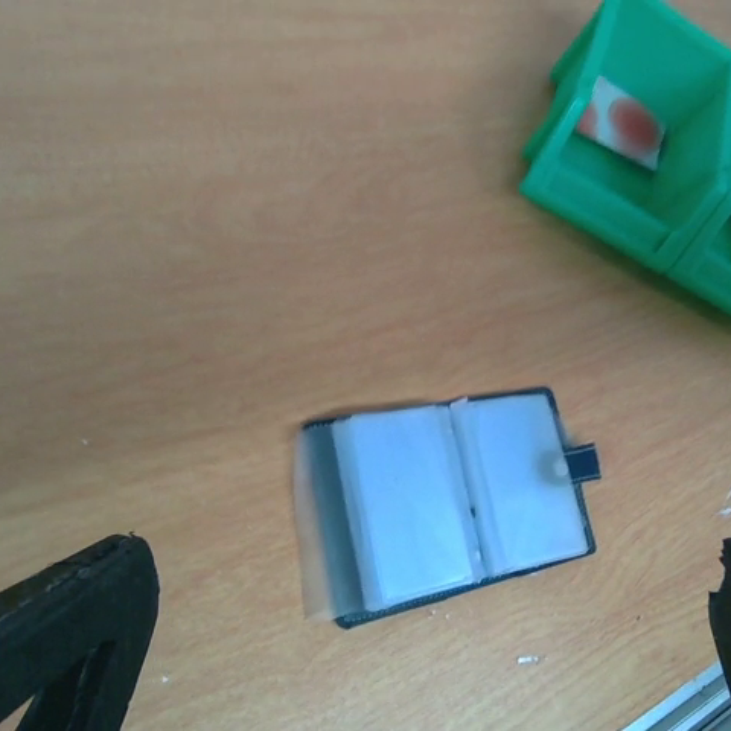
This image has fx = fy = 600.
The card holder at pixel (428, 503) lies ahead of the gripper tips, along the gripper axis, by 7 inches.
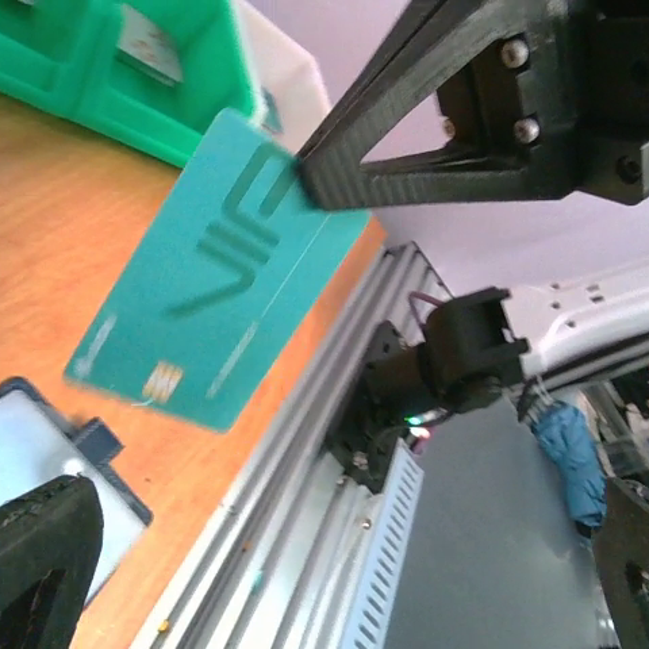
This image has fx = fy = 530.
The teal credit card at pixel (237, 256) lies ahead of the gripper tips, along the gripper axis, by 3 inches.
